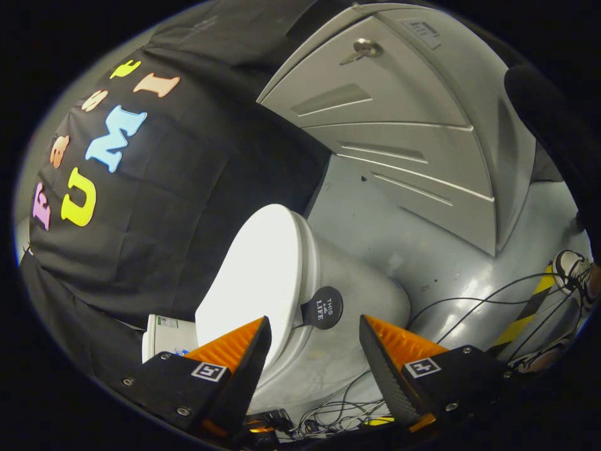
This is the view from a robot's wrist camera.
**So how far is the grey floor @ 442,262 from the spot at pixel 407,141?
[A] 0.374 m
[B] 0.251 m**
[A] 0.374 m

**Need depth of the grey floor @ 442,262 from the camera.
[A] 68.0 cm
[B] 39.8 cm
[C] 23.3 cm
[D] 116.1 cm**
[B] 39.8 cm

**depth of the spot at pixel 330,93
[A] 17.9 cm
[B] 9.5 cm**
[A] 17.9 cm

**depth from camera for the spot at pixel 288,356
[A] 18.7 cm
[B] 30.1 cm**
[A] 18.7 cm

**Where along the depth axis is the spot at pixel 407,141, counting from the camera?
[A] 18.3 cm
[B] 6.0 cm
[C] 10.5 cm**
[A] 18.3 cm

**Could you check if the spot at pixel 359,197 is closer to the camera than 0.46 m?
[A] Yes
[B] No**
[B] No

